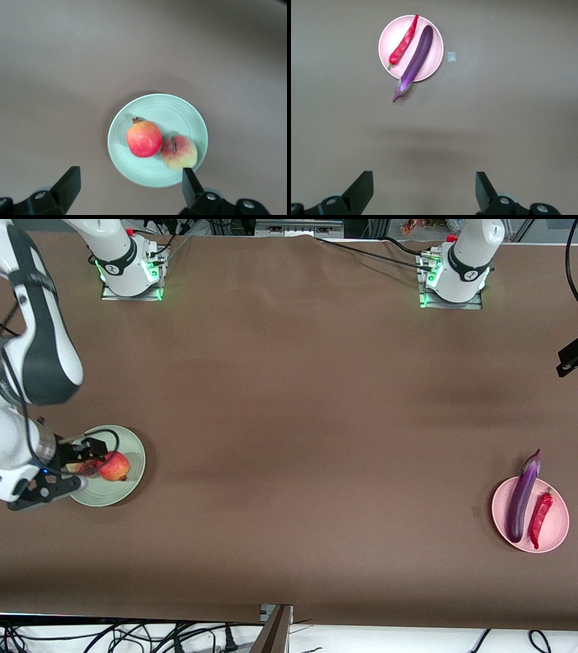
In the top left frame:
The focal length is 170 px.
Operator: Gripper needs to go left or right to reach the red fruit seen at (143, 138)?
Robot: right
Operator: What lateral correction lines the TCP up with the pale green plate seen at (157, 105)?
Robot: right: 4.1 cm
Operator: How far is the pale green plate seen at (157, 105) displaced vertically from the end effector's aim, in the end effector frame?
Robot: up: 3.9 cm
